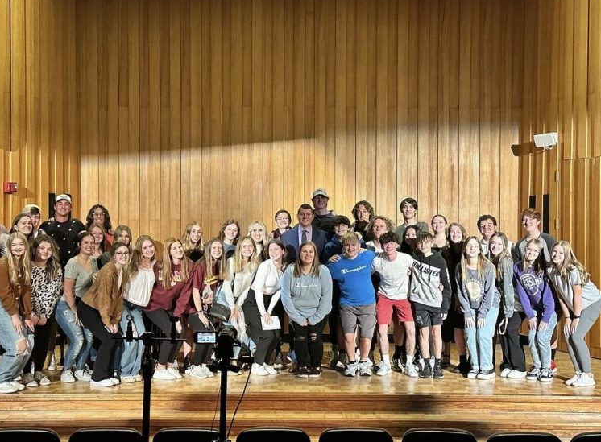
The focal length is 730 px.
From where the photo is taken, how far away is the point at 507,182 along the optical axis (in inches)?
423

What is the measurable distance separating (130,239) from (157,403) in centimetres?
222

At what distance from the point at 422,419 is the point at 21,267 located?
3.87m

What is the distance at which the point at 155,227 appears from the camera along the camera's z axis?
10800mm

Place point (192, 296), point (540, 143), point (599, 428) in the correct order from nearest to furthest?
point (599, 428) < point (192, 296) < point (540, 143)

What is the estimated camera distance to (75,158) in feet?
35.2

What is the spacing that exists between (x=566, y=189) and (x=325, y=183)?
11.0 feet

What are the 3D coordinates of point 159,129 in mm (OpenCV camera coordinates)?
(-2099, -1371, 10896)

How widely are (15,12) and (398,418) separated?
7.08 meters

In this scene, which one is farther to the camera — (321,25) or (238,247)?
(321,25)

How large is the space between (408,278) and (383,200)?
3.39 meters

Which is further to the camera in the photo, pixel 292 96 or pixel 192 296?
pixel 292 96

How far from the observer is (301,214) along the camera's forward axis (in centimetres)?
835

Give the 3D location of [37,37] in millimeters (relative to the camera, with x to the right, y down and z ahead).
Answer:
(-3581, -2500, 9928)

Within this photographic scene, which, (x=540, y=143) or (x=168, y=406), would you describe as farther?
(x=540, y=143)

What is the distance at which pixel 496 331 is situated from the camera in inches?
308

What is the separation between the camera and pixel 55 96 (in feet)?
34.0

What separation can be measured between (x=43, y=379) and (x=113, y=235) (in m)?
2.33

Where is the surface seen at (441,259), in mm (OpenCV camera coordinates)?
(1429, 391, 7402)

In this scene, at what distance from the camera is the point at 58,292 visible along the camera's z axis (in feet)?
23.1

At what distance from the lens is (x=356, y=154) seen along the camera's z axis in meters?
10.9

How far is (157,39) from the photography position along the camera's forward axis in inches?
428

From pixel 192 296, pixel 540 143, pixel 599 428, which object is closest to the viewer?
pixel 599 428
